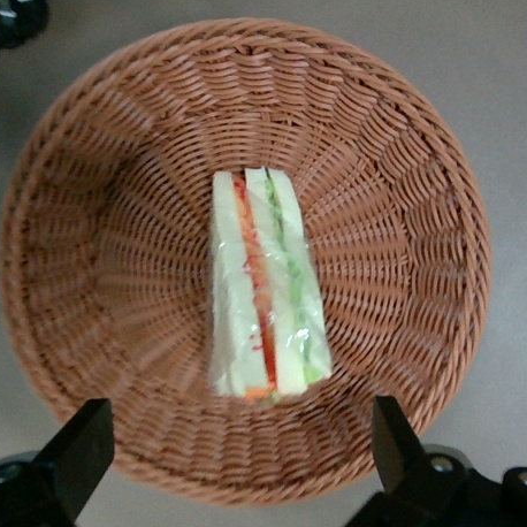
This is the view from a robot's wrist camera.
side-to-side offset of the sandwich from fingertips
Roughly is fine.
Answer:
Centering the tool tip on the sandwich calls for a sideways translation of 7 millimetres to the left.
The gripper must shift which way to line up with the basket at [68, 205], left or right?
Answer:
The basket is positioned to the gripper's left.
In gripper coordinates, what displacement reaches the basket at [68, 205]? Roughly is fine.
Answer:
Measured from the fingertips in gripper coordinates, the basket at [68, 205] lies 135 millimetres to the left, 64 millimetres up and 133 millimetres forward.
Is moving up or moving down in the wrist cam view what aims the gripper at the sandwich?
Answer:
To be aimed dead at the sandwich, I should move in my camera view up.
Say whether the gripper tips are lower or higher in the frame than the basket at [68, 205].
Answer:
The gripper tips are lower in the frame.
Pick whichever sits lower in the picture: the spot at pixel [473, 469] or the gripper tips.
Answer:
In the picture, the spot at pixel [473, 469] appears lower than the gripper tips.
